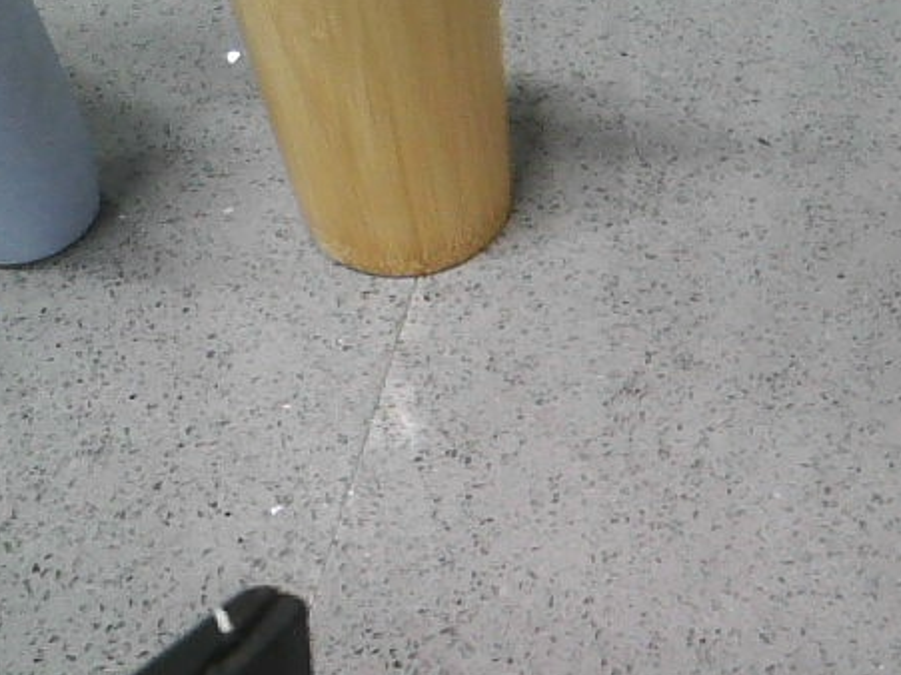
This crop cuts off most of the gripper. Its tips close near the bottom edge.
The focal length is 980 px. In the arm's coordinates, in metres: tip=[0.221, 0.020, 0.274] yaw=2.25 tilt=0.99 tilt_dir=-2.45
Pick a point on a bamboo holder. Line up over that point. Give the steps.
Bamboo holder: pixel (376, 84)
Spot straight below the gripper: below the picture
Error right in the picture ≈ -0.068 m
Error up in the picture ≈ 0.199 m
Picture right, in the arm's axes = (cos(yaw), sin(yaw)) = (cos(2.25), sin(2.25)) = (-0.628, 0.778)
Picture up, in the arm's axes = (-sin(yaw), cos(yaw)) = (-0.778, -0.628)
Move = error right × picture right + error up × picture up = -0.068 × (-0.628, 0.778) + 0.199 × (-0.778, -0.628) = (-0.112, -0.178) m
Target = tip + move = (0.221, 0.020) + (-0.112, -0.178) = (0.109, -0.158) m
Length of the move = √((-0.112)² + (-0.178)²) = 0.210 m
Lined up already (within 0.02 m)? 0.210 ≥ 0.02, so no
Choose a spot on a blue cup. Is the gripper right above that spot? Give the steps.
Blue cup: pixel (14, 126)
Spot straight below the gripper: below the picture
Error right in the picture ≈ -0.191 m
Error up in the picture ≈ 0.214 m
Picture right, in the arm's axes = (cos(yaw), sin(yaw)) = (cos(2.25), sin(2.25)) = (-0.628, 0.778)
Picture up, in the arm's axes = (-sin(yaw), cos(yaw)) = (-0.778, -0.628)
Move = error right × picture right + error up × picture up = -0.191 × (-0.628, 0.778) + 0.214 × (-0.778, -0.628) = (-0.047, -0.283) m
Target = tip + move = (0.221, 0.020) + (-0.047, -0.283) = (0.174, -0.263) m
Length of the move = √((-0.047)² + (-0.283)²) = 0.287 m
Lined up (within 0.02 m)? 0.287 ≥ 0.02, so no
